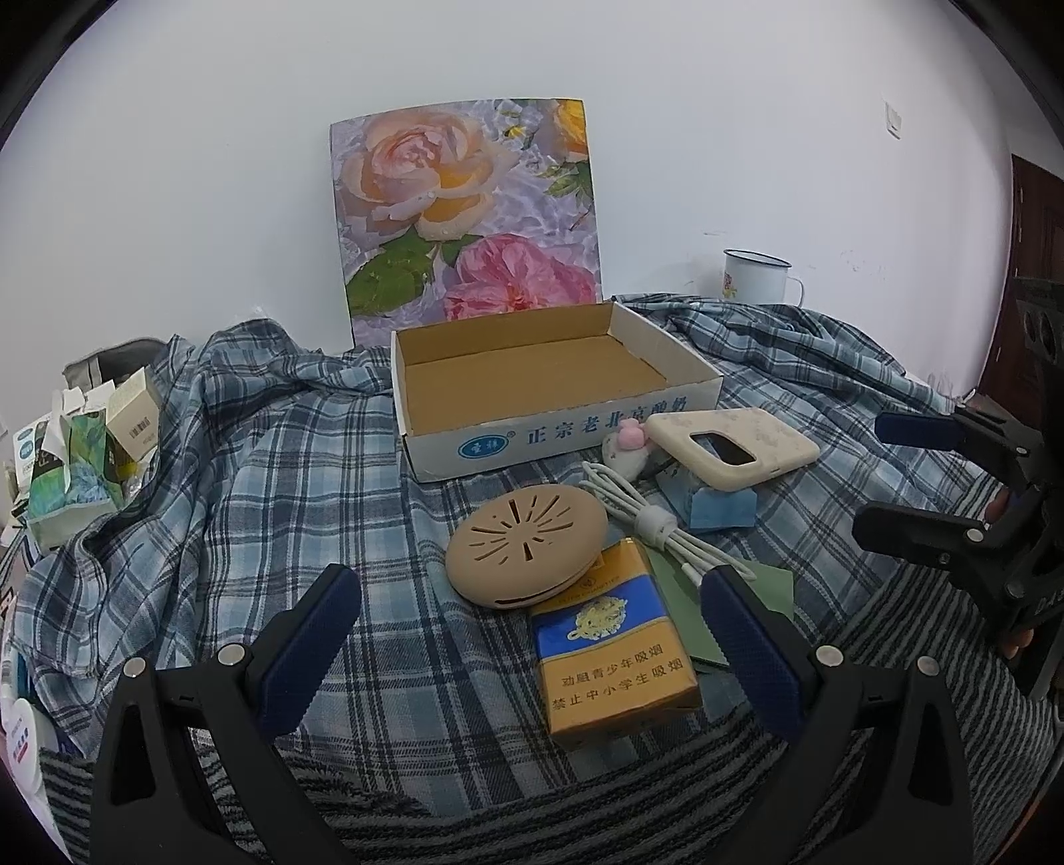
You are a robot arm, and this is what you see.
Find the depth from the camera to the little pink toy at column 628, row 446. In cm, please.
24.0 cm.
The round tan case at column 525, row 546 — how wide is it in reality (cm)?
7.8 cm.
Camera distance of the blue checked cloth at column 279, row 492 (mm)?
246 mm.
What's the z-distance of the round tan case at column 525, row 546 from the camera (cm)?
17.9 cm.
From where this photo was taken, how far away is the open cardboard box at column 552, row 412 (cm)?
24.9 cm.
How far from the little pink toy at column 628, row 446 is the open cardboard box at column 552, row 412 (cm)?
5.0 cm.
